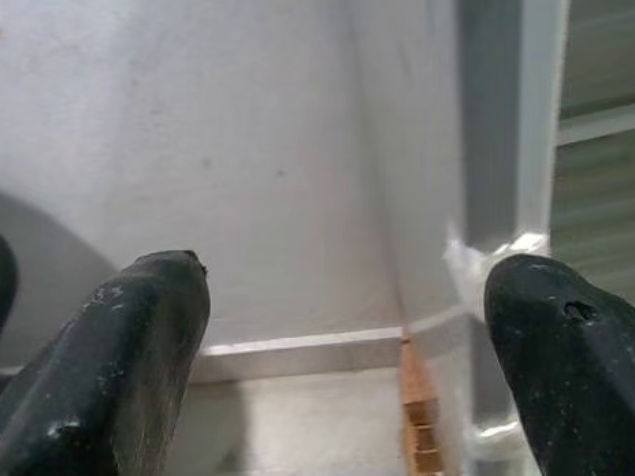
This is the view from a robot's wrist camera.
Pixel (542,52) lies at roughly 16.0 centimeters from the camera.
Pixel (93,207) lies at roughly 77.7 centimeters from the camera.
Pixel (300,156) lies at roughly 71.5 centimeters from the camera.
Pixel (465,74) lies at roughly 16.5 centimeters from the camera.
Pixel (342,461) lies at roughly 84.4 centimeters from the camera.
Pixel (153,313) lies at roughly 7.3 centimeters from the camera.
